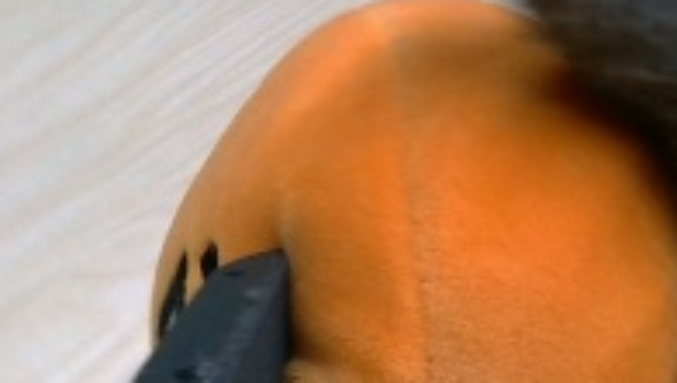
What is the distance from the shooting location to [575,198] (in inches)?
3.14

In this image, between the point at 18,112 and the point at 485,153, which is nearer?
the point at 485,153

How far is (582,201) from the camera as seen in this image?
0.080 m

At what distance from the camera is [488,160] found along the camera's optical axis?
8.2 cm

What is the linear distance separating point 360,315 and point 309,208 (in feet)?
0.048

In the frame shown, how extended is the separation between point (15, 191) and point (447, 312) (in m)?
0.231

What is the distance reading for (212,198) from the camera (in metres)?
0.105

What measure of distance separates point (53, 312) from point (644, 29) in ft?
0.655

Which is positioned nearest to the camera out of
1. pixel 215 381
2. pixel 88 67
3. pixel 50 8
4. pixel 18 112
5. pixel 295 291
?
pixel 215 381

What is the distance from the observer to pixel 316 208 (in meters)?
0.087

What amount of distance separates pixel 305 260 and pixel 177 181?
203mm

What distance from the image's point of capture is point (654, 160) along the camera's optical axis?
0.274ft

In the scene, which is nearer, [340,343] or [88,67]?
[340,343]

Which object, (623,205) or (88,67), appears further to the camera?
(88,67)

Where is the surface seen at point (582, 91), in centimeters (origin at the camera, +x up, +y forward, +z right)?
(1.2, 8.7, 2.9)

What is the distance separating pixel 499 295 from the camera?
0.076 metres

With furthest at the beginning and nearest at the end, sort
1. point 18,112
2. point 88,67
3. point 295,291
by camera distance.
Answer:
point 88,67 > point 18,112 > point 295,291

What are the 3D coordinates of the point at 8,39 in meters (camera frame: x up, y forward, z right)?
(0.065, 0.352, -0.143)

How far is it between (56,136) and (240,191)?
22.1 centimetres

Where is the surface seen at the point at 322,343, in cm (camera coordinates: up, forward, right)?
(-1.7, 8.2, -0.2)

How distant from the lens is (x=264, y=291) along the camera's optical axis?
3.23 inches

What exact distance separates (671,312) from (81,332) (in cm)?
18.5

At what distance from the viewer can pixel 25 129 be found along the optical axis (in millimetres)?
300
